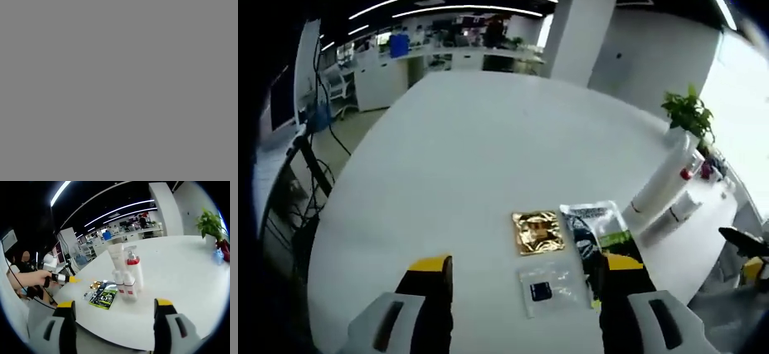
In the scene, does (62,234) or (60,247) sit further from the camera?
(62,234)

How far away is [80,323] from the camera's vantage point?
202mm

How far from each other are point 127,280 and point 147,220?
5.581 metres

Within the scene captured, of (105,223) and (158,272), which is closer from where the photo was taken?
(158,272)

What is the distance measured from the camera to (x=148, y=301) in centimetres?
21.3

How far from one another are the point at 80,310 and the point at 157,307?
0.314m

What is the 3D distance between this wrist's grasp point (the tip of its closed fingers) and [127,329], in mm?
124

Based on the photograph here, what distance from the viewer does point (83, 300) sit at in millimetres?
321

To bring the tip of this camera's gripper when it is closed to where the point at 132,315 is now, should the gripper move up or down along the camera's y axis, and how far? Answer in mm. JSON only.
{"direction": "down", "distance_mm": 93}

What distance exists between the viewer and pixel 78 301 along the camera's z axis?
326 millimetres

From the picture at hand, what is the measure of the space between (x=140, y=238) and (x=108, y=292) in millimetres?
2617

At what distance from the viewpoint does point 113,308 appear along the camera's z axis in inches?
9.41

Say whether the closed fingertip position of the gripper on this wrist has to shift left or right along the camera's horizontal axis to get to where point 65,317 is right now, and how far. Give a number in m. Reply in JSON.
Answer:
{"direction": "left", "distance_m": 0.067}

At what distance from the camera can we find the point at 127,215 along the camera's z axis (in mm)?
4376

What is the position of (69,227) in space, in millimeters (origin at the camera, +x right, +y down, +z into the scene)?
(-2846, -2447, 3645)

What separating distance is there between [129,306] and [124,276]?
4.38 inches

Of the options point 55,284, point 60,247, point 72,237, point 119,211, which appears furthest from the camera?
point 119,211

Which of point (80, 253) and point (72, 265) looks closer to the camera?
point (72, 265)

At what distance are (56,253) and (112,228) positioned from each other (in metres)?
4.999

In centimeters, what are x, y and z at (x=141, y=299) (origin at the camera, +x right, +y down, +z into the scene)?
(9.5, 11.3, 23.1)

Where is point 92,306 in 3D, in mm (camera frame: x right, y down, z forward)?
(-93, 165, 273)

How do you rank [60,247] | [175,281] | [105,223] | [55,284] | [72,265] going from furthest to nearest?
[105,223] > [72,265] > [60,247] > [55,284] > [175,281]

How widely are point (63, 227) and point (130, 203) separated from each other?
4269 millimetres

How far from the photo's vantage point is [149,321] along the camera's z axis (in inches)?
5.96

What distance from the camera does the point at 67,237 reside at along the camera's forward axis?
361.2cm

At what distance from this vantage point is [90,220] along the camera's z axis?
13.603ft

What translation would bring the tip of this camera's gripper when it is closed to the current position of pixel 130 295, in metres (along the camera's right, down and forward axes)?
(0.039, 0.036, 0.095)
